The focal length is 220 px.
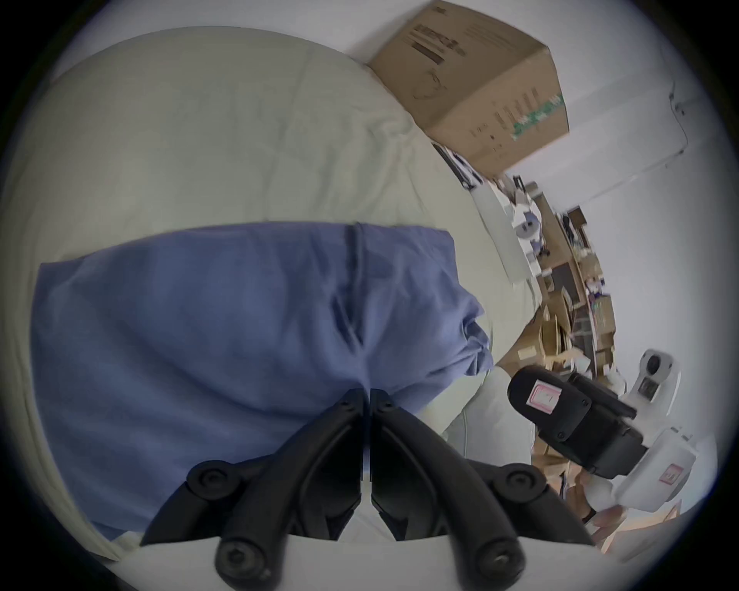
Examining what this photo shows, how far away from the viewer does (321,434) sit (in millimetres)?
66

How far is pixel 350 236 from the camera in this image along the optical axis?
182 mm

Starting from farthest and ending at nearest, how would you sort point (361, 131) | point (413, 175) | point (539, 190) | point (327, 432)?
point (539, 190) → point (413, 175) → point (361, 131) → point (327, 432)

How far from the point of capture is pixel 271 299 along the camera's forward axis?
13.0 centimetres

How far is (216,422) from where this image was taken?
92 millimetres

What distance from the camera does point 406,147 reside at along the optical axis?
360 millimetres

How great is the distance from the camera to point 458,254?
32.9cm

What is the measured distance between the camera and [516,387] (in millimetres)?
123

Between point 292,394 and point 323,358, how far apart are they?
0.102 feet

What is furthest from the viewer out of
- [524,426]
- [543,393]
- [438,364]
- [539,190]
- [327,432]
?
[539,190]

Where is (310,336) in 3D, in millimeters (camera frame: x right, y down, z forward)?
(-37, 26, 134)

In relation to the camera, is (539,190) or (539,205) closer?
(539,205)

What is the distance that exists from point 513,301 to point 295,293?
19.46 inches

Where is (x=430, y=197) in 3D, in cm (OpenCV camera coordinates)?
(10.3, -16.9, 33.9)

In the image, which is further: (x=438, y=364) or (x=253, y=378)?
(x=438, y=364)

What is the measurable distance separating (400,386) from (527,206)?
0.98m

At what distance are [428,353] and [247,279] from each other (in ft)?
0.51

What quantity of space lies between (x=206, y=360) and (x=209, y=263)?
0.06 m

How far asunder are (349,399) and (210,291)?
10.0cm

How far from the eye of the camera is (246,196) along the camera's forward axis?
0.15 metres

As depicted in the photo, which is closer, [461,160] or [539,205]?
[461,160]

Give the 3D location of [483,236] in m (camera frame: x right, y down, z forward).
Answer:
(0.262, -0.138, 0.448)

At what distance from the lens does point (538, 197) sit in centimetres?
111.2
